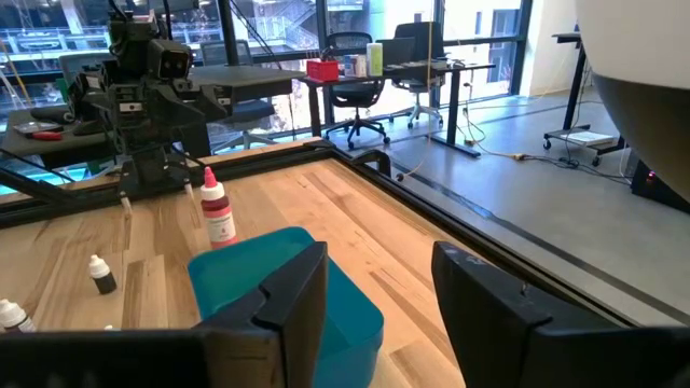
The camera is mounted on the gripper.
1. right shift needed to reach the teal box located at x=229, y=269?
nope
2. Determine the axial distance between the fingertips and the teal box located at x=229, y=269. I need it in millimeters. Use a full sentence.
The approach-axis offset between the TCP and the teal box located at x=229, y=269 is 208mm.
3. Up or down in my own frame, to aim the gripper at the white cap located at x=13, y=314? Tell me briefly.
Move down.
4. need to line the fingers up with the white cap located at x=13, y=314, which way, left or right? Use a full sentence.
The white cap located at x=13, y=314 is positioned to the gripper's left.
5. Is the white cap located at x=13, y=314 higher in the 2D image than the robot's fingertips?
Nope.
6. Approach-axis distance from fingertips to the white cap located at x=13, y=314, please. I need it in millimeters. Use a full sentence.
Along where the gripper points, the separation between its tips and the white cap located at x=13, y=314 is 178mm.
